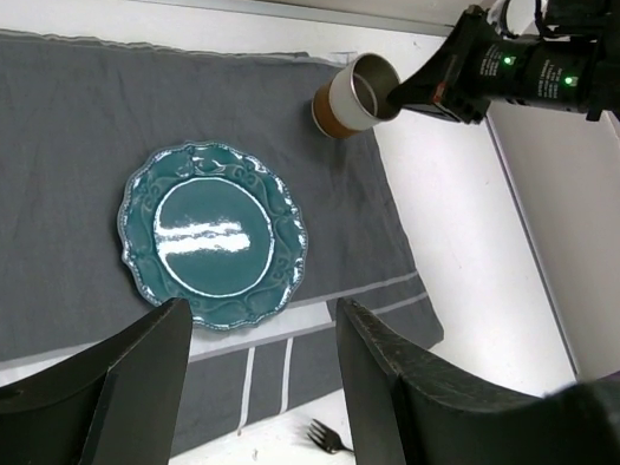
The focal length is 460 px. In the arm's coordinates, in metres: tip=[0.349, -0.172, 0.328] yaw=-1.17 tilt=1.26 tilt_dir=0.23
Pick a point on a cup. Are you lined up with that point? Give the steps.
Cup: at (350, 104)
Where the gripper would land if it went straight down: (113, 374)
Gap right in the picture ≈ 0.211 m
Gap up in the picture ≈ 0.295 m
Picture right, in the arm's axes = (cos(yaw), sin(yaw)) = (cos(-1.17), sin(-1.17)) = (0.390, -0.921)
Picture up, in the arm's axes = (-sin(yaw), cos(yaw)) = (0.921, 0.390)
Move = gap right × picture right + gap up × picture up = 0.211 × (0.390, -0.921) + 0.295 × (0.921, 0.390) = (0.354, -0.079) m
Target = tip + move = (0.349, -0.172) + (0.354, -0.079) = (0.703, -0.251) m
Length of the move = √(0.354² + (-0.079)²) = 0.363 m
Lined up (within 0.02 m)? 0.363 ≥ 0.02, so no
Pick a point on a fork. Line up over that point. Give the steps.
Fork: at (320, 434)
Where the gripper would land if it went straight down: (113, 374)
Gap right in the picture ≈ 0.220 m
Gap up in the picture ≈ -0.056 m
Picture right, in the arm's axes = (cos(yaw), sin(yaw)) = (cos(-1.17), sin(-1.17)) = (0.390, -0.921)
Picture up, in the arm's axes = (-sin(yaw), cos(yaw)) = (0.921, 0.390)
Move = gap right × picture right + gap up × picture up = 0.220 × (0.390, -0.921) + (-0.056) × (0.921, 0.390) = (0.034, -0.224) m
Target = tip + move = (0.349, -0.172) + (0.034, -0.224) = (0.383, -0.396) m
Length of the move = √(0.034² + (-0.224)²) = 0.227 m
Lined up before the move (within 0.02 m)? 0.227 ≥ 0.02, so no
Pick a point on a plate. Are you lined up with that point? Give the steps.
Plate: at (210, 226)
Where the gripper would land if it went straight down: (113, 374)
Gap right in the picture ≈ 0.082 m
Gap up in the picture ≈ 0.155 m
Picture right, in the arm's axes = (cos(yaw), sin(yaw)) = (cos(-1.17), sin(-1.17)) = (0.390, -0.921)
Picture up, in the arm's axes = (-sin(yaw), cos(yaw)) = (0.921, 0.390)
Move = gap right × picture right + gap up × picture up = 0.082 × (0.390, -0.921) + 0.155 × (0.921, 0.390) = (0.175, -0.015) m
Target = tip + move = (0.349, -0.172) + (0.175, -0.015) = (0.524, -0.187) m
Length of the move = √(0.175² + (-0.015)²) = 0.176 m
Lined up (within 0.02 m)? 0.176 ≥ 0.02, so no
